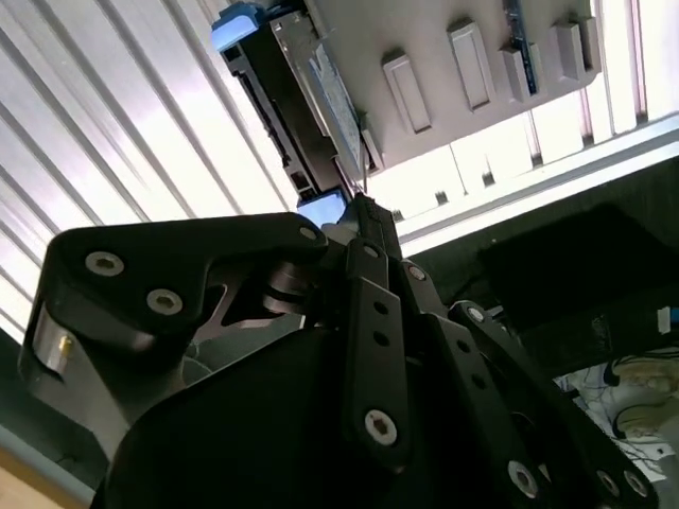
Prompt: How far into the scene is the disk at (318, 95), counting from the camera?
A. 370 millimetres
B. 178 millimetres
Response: B.

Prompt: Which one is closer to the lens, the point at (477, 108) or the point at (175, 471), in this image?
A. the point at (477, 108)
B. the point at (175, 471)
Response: B.

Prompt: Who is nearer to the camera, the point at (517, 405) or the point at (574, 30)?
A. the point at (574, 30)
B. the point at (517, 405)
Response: B.

